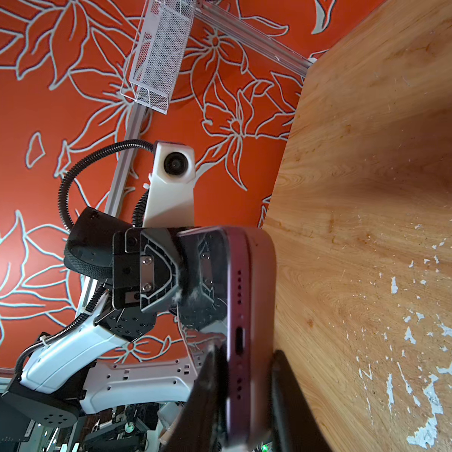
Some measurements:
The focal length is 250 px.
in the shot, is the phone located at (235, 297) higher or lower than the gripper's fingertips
Higher.

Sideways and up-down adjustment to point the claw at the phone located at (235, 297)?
Left by 0.2 cm and up by 2.8 cm.

